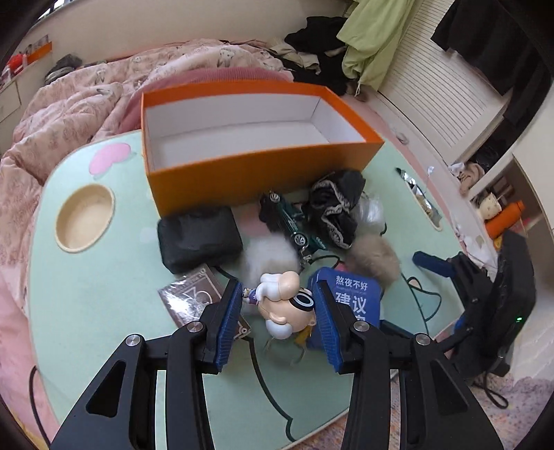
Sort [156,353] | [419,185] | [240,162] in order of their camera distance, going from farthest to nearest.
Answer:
[419,185]
[240,162]
[156,353]

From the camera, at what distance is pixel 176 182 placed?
0.403ft

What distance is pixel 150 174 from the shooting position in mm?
107

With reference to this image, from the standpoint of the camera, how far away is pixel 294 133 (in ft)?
0.878

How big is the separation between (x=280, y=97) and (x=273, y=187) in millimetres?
146

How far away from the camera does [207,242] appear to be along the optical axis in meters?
0.138

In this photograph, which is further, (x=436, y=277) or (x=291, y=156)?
(x=436, y=277)

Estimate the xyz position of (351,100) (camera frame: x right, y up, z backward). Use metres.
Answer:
(0.397, 0.686, -0.911)

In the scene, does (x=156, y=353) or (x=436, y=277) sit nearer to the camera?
(x=156, y=353)

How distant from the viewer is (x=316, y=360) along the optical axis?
0.142 meters

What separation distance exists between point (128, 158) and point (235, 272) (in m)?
0.180

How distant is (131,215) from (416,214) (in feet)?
1.181

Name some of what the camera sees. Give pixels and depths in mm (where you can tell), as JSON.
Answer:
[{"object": "brown card pack", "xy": [194, 294], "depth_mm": 126}, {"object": "black pouch", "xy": [199, 239], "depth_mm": 138}, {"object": "small cartoon figure keychain", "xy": [285, 308], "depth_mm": 124}, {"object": "blue tin", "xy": [350, 301]}, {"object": "orange box", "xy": [256, 162], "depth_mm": 145}, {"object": "green toy car", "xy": [290, 221], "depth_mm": 165}]

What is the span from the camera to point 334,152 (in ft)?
0.582

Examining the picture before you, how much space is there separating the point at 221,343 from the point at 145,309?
0.322 ft

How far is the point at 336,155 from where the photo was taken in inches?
7.27

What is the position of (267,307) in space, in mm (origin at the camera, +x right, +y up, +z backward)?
(-5, -48, -128)

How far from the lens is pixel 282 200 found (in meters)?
0.172
